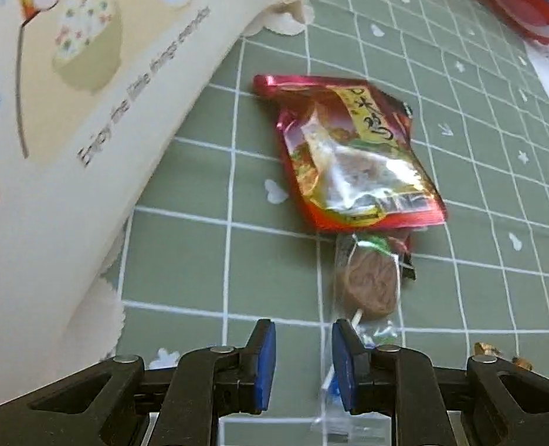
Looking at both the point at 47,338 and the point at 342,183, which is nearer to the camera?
the point at 47,338

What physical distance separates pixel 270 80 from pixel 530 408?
24.3 centimetres

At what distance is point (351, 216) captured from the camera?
9.17 inches

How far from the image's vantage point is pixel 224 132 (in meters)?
0.25

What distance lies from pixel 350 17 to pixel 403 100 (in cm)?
9.9

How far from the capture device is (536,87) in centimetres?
46.4

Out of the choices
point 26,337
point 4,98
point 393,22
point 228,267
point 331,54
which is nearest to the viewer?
point 4,98

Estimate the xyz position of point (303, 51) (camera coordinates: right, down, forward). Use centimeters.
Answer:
(2.1, -12.9, 31.2)

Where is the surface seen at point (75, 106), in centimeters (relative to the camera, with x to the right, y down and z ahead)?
(-7.2, -4.2, 14.3)

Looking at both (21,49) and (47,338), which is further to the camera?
(47,338)

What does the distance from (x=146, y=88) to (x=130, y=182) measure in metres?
0.04

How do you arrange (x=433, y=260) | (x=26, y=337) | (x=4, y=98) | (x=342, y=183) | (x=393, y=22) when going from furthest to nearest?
(x=393, y=22), (x=433, y=260), (x=342, y=183), (x=26, y=337), (x=4, y=98)

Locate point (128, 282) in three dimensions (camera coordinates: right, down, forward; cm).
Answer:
(-6.7, 2.7, 19.3)

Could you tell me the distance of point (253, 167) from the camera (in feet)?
0.81

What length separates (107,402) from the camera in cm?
7.5

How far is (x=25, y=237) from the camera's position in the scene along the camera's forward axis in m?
0.13

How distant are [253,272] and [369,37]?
252mm

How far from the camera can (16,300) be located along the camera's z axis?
12.8 centimetres

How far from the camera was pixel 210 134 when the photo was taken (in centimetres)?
24.8

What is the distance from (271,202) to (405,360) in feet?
0.51

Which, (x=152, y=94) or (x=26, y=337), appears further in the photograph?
(x=152, y=94)

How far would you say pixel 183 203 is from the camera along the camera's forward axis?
22.1 centimetres

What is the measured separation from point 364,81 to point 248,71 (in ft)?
0.29
